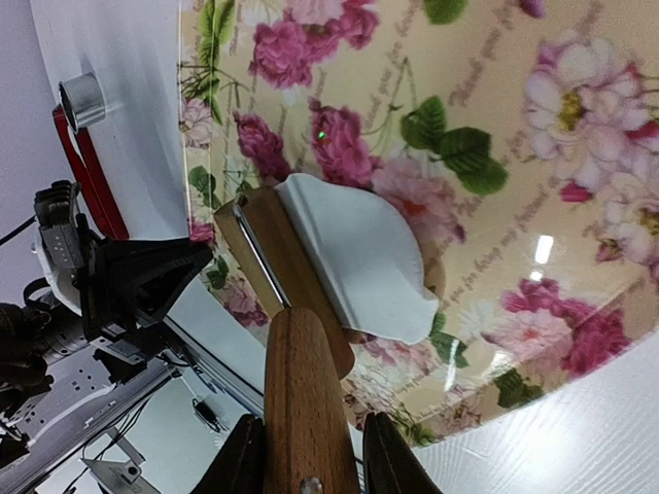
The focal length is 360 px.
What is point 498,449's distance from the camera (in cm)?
16.4

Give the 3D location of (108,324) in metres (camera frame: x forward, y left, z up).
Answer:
(0.206, 0.143, -0.052)

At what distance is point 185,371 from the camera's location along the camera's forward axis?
30.82 inches

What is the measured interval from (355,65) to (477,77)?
0.041 meters

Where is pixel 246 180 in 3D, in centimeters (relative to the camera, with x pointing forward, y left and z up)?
(18.4, 4.0, 3.6)

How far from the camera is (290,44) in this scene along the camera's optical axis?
0.383ft

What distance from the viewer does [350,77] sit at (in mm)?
109

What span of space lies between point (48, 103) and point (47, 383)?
0.537 meters

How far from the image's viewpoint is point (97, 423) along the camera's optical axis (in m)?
0.713

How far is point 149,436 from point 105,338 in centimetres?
87.8

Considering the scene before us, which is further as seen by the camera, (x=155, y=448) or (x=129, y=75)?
(x=155, y=448)

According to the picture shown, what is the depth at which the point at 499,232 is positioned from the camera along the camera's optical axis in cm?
10.3

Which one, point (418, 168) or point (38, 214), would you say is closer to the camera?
point (418, 168)

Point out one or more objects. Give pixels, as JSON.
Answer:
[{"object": "small metal ring cutter", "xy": [82, 99]}]

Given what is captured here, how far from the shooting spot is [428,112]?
0.098 meters

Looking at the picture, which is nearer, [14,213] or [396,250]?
[396,250]

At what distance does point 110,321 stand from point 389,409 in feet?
0.643

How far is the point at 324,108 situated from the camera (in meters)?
0.123
